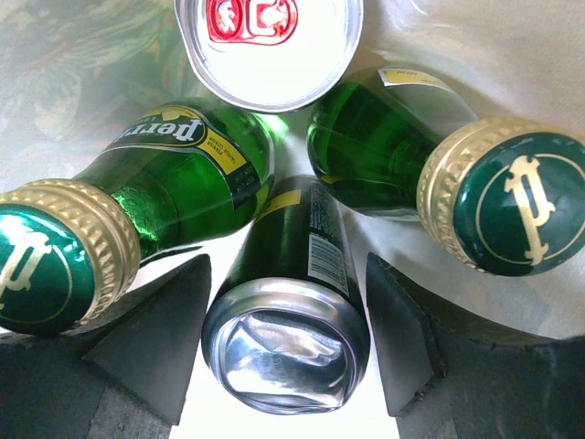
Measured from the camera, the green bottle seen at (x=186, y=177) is 5 inches away.
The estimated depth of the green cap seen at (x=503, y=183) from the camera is 2 inches.
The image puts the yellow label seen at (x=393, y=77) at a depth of 5 inches.
